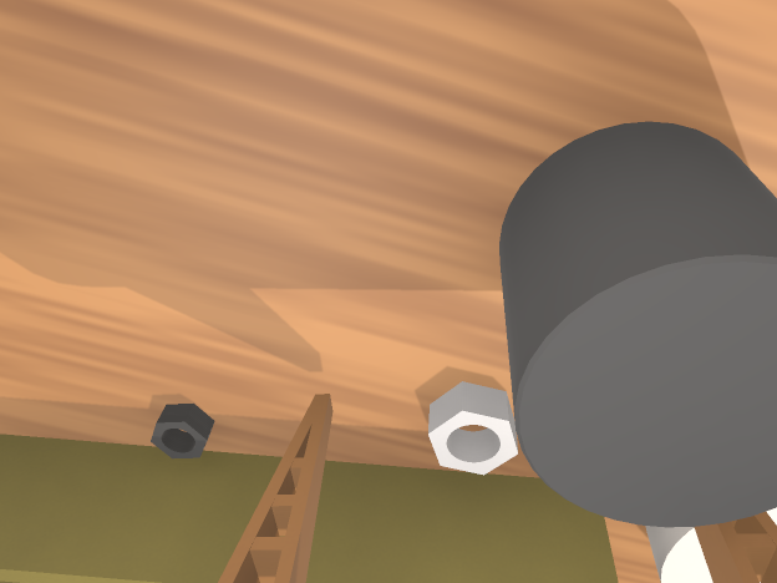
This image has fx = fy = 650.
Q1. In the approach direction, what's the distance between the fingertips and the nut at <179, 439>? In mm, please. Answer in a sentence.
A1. Projected onto the approach axis, the distance from the fingertips to the nut at <179, 439> comes to 8 mm.

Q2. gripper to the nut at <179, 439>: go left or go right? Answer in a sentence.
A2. With the gripper as reference, the nut at <179, 439> sits to the left.

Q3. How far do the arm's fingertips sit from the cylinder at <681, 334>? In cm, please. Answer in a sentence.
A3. Measured from the fingertips, the cylinder at <681, 334> is 6.9 cm away.

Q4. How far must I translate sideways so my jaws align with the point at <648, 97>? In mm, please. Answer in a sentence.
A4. Seen from the wrist camera, the point at <648, 97> is offset from the fingertips by 25 mm right.

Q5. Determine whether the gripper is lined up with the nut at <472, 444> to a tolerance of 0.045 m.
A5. Yes.

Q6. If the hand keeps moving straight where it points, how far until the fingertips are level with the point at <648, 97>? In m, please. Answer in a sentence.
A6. In the gripper's forward direction, the gap from the tips to the point at <648, 97> measures 0.009 m.

